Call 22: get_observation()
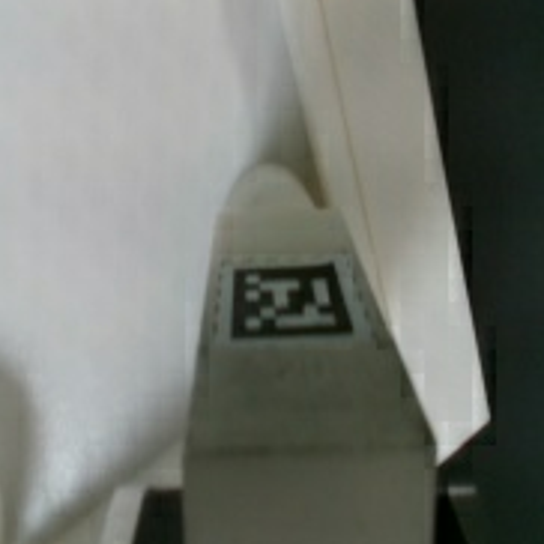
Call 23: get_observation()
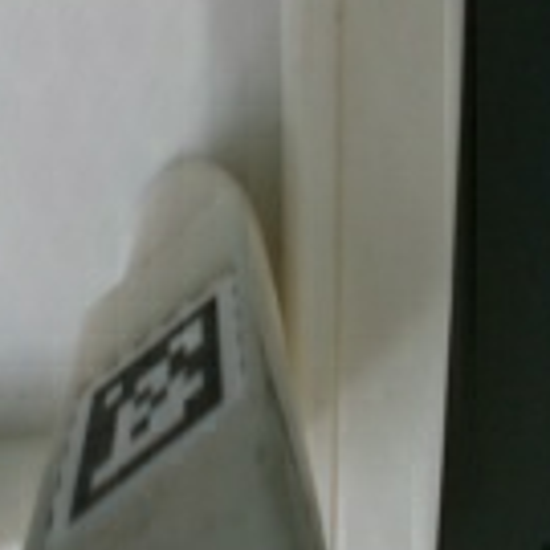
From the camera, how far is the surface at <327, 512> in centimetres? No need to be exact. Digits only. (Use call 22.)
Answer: 6
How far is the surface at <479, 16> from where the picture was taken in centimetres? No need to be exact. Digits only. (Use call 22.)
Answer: 15
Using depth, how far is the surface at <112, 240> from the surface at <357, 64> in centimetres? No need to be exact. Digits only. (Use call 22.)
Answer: 8
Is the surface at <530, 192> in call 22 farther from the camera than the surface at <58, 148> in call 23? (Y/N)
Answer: Y
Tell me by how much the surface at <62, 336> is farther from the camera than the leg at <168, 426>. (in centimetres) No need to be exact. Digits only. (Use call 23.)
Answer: 6
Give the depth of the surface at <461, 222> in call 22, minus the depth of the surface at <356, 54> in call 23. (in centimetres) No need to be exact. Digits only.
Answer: 4
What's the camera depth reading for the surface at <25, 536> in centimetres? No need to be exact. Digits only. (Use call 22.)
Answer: 16
